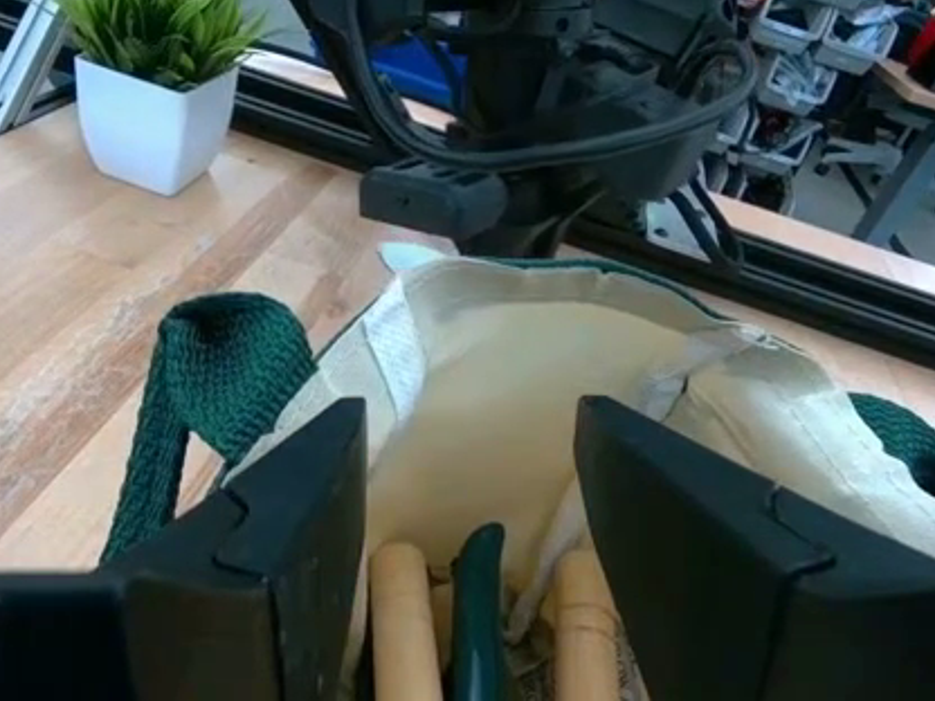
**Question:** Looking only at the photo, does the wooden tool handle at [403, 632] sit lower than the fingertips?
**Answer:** yes

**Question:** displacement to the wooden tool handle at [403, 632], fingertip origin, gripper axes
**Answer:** 0 inches to the left / 4 inches down / 2 inches forward

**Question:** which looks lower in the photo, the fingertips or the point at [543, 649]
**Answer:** the point at [543, 649]

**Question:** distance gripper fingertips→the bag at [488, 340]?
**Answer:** 3 inches

